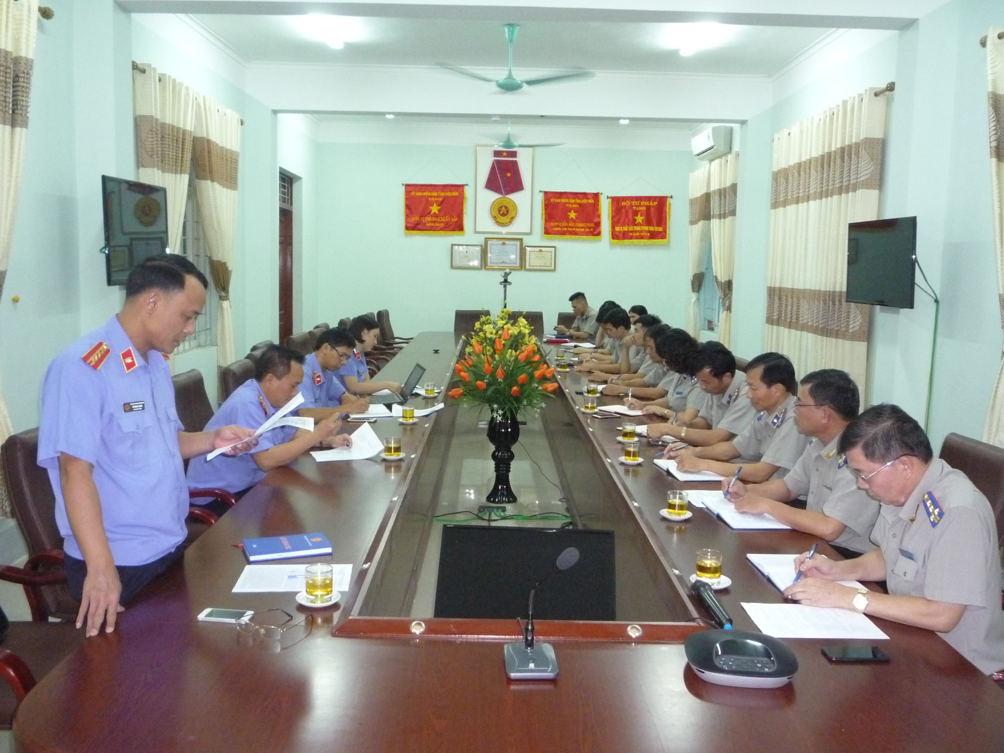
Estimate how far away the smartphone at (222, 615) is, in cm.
216.4
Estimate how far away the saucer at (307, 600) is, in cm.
226.7
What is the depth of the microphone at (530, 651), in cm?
193.9
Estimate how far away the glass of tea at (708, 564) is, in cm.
247.4
